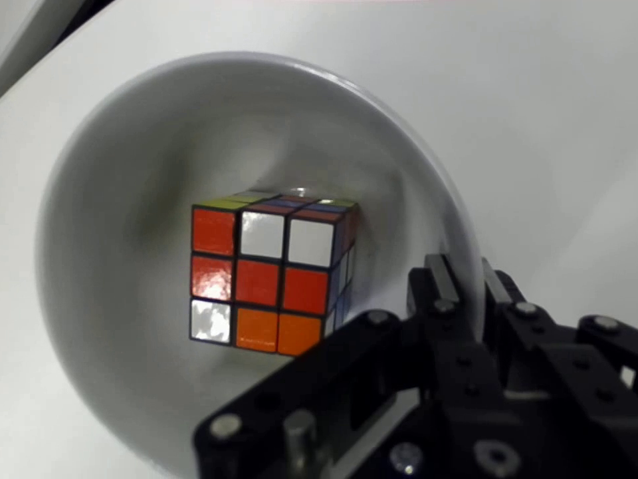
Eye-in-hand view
Looking at the point at (621, 414) and the point at (261, 234), the camera sits closer to the point at (621, 414).
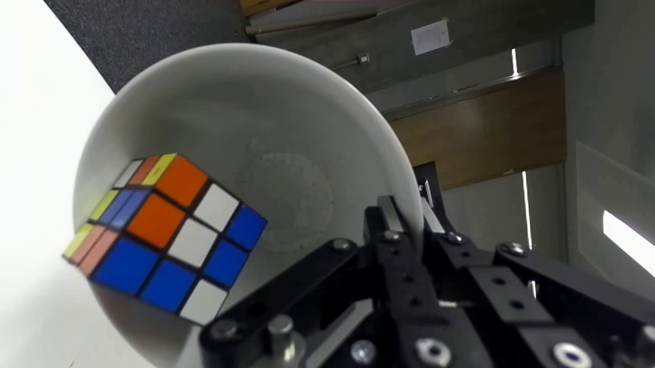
Looking at the point at (495, 134) and the point at (651, 64), the camera sits closer to the point at (651, 64).
